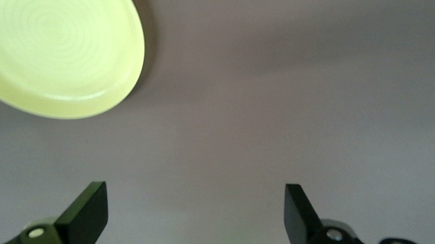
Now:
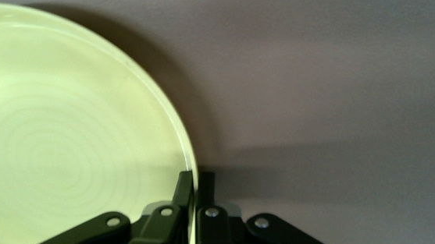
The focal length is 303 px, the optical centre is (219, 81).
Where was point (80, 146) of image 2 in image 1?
[71, 11]
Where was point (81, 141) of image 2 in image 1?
[71, 8]
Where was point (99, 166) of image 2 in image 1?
[84, 23]
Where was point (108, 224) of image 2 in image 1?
on the gripper
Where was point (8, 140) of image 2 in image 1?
[26, 13]
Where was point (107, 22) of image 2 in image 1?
out of view
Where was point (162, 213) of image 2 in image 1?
on the gripper
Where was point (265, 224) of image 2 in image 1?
on the gripper
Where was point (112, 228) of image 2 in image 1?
on the gripper
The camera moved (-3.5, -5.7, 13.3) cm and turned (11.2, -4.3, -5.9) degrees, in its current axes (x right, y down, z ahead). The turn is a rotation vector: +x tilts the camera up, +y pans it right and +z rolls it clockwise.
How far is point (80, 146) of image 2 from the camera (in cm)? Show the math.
Match in image 1: (71, 11)
Lens distortion: small
Corrected for the turn = (71, 11) rotated by (-11.2, 4.3, 5.9) degrees = (106, 60)
Shift in y = 60 - 146 = -86 px
Pixels from centre = 60 - 81 = -21 px
Depth = (focal length · move down - pixels from centre · move ahead) / shift = (303 · (-5.7) - (-21) · 13.3) / (-86) = (-1727.1 - (-279.3)) / (-86) = -1447.8 / (-86) = 16.8 cm
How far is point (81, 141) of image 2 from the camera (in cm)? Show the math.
Match in image 1: (71, 8)
Lens distortion: small
Corrected for the turn = (71, 8) rotated by (-11.2, 4.3, 5.9) degrees = (107, 57)
Shift in y = 57 - 141 = -84 px
Pixels from centre = 57 - 81 = -24 px
Depth = (focal length · move down - pixels from centre · move ahead) / shift = (303 · (-5.7) - (-24) · 13.3) / (-84) = (-1727.1 - (-319.2)) / (-84) = -1407.9 / (-84) = 16.8 cm
